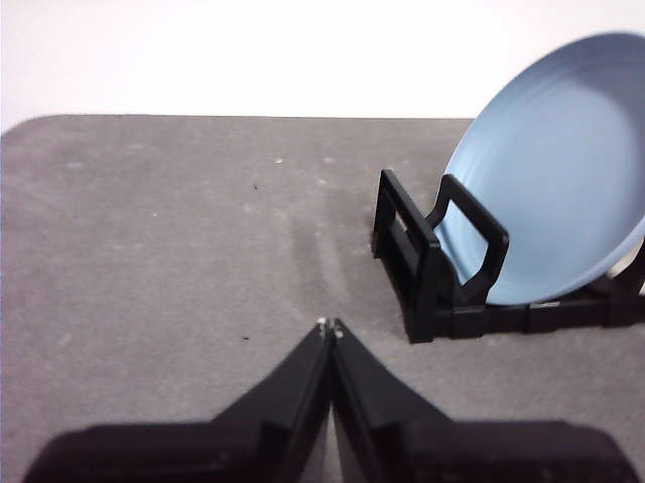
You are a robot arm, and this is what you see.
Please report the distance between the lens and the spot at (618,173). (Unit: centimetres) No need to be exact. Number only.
29
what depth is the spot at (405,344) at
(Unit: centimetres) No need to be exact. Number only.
31
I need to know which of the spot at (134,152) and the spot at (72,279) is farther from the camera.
spot at (134,152)
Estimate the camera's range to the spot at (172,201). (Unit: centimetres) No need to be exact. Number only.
47
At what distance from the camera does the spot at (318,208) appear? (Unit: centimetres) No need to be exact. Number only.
47
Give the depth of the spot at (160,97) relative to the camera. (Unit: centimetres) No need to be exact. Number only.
72
